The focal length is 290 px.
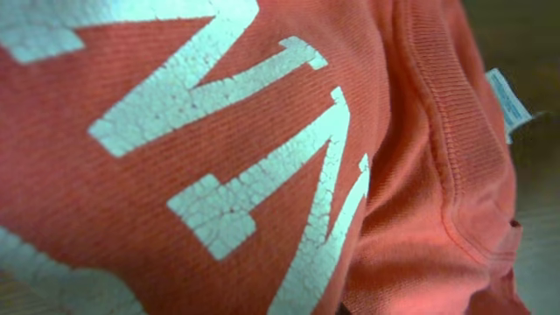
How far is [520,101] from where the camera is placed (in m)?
0.186

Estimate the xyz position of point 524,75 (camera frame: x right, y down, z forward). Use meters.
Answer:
(0.161, -0.054, 0.186)

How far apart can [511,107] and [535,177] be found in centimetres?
5.3

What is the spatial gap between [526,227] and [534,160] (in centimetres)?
4.6

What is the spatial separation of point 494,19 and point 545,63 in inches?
1.99

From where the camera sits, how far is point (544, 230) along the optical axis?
199 millimetres

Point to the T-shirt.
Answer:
(176, 176)

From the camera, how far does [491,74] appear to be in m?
0.177

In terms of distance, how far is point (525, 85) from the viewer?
0.611 feet

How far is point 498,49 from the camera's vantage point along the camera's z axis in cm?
17.9

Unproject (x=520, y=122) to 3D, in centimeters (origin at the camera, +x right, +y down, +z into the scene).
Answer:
(15.9, -2.4, 18.7)

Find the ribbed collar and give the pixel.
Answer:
[446,157]

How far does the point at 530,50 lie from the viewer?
7.31 inches

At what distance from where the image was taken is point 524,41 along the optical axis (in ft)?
0.603

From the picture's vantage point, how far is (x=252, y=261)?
59 mm

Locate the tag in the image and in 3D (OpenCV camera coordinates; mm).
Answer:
[507, 101], at (147, -37, 182)
